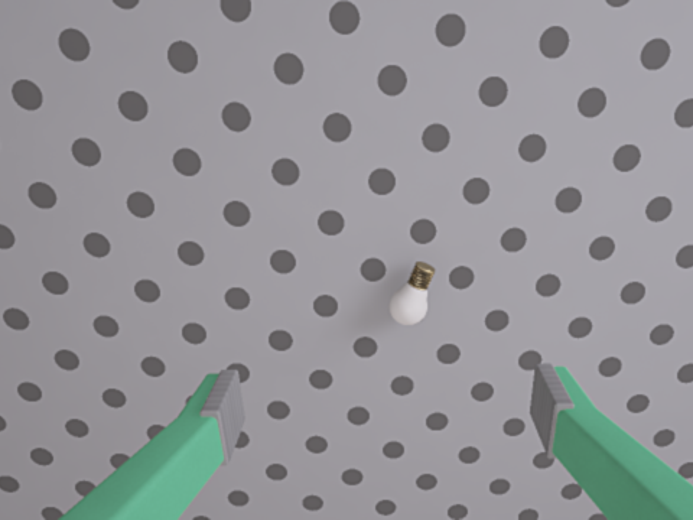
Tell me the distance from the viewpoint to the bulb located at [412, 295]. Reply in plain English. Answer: The photo places the bulb located at [412, 295] at a depth of 26.4 cm.
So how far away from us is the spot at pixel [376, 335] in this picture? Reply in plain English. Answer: The range from the camera to the spot at pixel [376, 335] is 29.4 cm.
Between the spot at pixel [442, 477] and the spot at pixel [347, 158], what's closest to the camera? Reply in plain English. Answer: Of the spot at pixel [347, 158] and the spot at pixel [442, 477], the one nearer the lens is the spot at pixel [347, 158].
